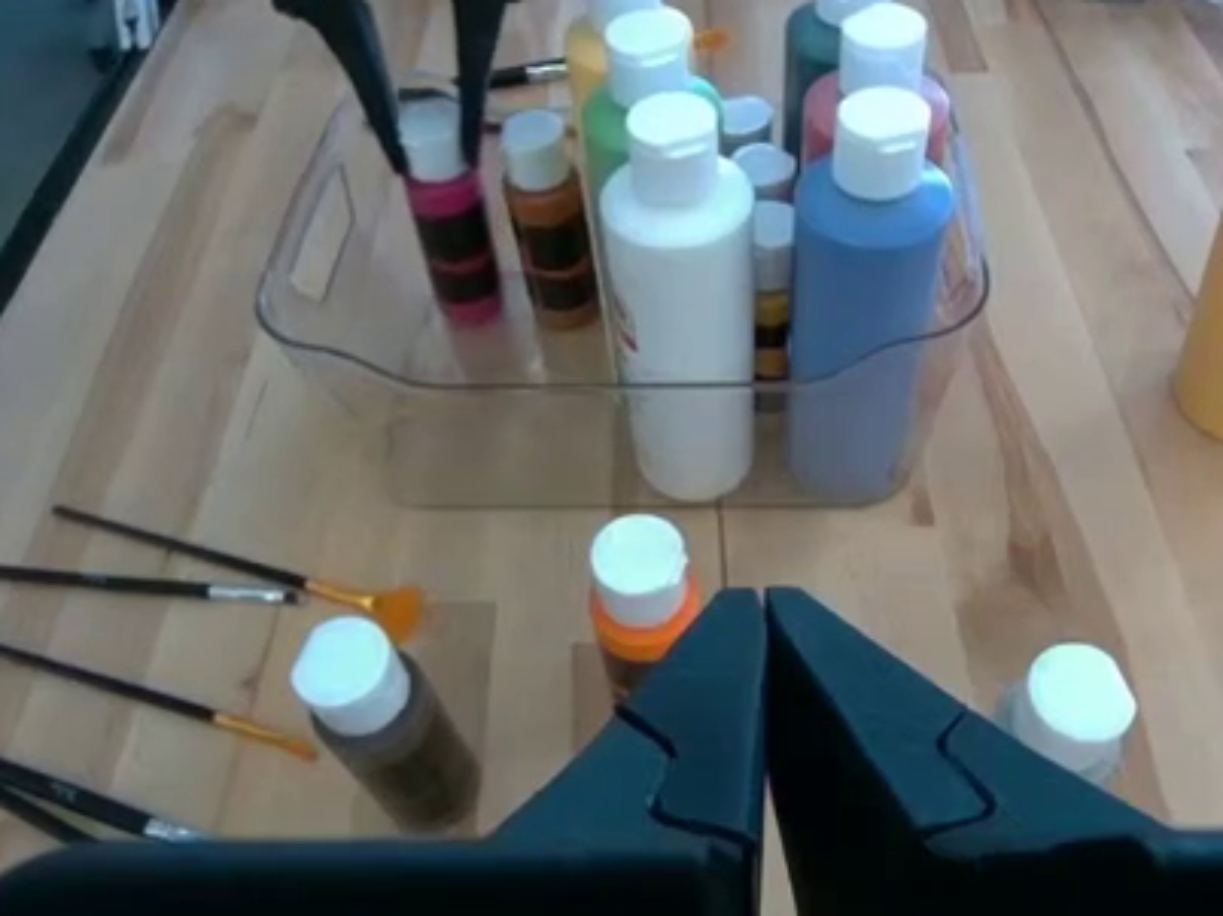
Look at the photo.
- If the white cap near column 348, row 671 and the orange bottle near column 646, row 601 are sorted by x with reverse=True, which ends up last, the orange bottle near column 646, row 601 or the white cap near column 348, row 671?
- the white cap
- Turning the picture a quarter turn counterclockwise, is the white-capped small paint bottle near column 1066, row 710 then below or above the white cap near column 348, row 671?
- above
- Which is nearer the left edge of the frame, the white-capped small paint bottle near column 1066, row 710 or the orange bottle near column 646, row 601?
- the orange bottle
